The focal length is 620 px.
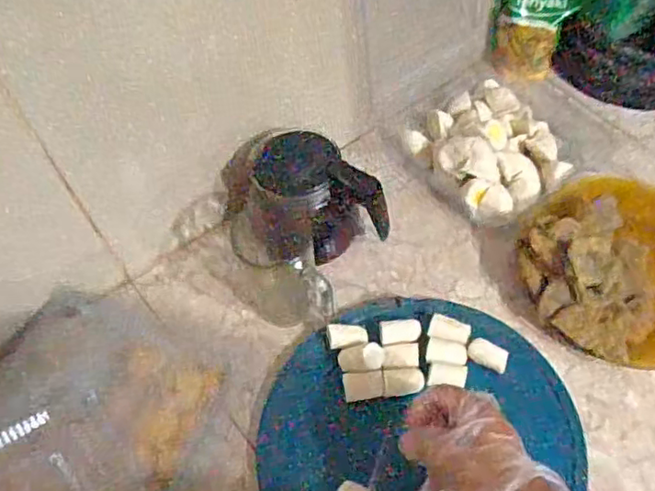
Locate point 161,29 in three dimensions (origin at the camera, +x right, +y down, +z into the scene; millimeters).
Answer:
(-176, -230, 678)

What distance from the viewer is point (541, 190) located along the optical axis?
725mm

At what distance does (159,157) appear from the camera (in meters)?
0.711

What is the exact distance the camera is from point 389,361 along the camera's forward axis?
2.024ft

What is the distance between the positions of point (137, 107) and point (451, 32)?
1.304ft

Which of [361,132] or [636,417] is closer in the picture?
[636,417]

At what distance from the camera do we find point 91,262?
2.245ft

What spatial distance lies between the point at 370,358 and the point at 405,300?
100mm

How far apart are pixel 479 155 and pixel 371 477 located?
1.245ft

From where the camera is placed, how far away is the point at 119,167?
691 mm

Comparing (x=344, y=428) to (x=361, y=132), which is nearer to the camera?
(x=344, y=428)

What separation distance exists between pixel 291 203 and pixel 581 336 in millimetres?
334

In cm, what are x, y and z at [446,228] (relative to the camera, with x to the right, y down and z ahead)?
(14.3, -2.1, 73.1)

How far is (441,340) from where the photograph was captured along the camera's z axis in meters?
0.626

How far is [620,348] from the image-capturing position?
23.90 inches

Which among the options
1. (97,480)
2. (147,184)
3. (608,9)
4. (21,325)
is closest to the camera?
(97,480)

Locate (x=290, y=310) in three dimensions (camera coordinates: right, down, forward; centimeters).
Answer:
(-3.9, 7.1, 67.4)

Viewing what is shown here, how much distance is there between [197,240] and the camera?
73.6cm

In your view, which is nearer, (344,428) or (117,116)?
(344,428)

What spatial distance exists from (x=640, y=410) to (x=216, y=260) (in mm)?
484

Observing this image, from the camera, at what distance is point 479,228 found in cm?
72.7

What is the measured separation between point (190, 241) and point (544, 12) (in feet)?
1.796

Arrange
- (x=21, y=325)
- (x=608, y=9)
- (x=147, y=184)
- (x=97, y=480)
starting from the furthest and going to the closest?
(x=608, y=9), (x=147, y=184), (x=21, y=325), (x=97, y=480)
